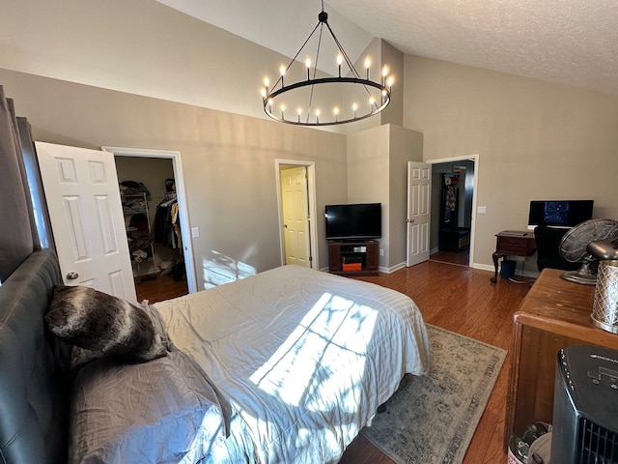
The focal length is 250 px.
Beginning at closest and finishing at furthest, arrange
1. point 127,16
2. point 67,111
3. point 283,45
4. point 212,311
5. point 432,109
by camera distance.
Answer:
point 212,311 < point 67,111 < point 127,16 < point 283,45 < point 432,109

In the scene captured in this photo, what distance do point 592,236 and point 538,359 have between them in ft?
2.60

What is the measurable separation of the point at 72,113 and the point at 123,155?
1.54 ft

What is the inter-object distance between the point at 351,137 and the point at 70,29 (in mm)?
3805

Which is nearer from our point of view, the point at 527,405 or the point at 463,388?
the point at 527,405

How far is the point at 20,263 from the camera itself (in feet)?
3.61

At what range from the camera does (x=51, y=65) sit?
7.68ft

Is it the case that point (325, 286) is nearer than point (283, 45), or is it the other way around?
point (325, 286)

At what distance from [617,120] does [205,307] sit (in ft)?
16.8

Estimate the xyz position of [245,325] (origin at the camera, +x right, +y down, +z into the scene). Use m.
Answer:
(-0.39, 0.58, 1.56)

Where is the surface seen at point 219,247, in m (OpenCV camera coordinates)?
(-1.17, 0.21, 3.29)

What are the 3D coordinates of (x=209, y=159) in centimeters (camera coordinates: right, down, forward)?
(-124, -89, 311)

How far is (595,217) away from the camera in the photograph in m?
3.35

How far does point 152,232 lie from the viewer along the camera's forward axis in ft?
15.0

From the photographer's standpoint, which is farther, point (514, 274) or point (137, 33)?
point (514, 274)

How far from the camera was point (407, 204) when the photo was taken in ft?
15.0

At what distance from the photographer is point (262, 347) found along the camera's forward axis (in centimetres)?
133

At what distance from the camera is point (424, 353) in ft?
5.73

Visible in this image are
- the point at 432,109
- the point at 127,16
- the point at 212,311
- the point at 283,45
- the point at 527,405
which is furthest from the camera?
the point at 432,109

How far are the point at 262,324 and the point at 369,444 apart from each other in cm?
92

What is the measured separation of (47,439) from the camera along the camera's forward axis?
0.66 m

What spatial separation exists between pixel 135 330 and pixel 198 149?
251cm

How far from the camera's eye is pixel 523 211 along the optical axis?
3.88m
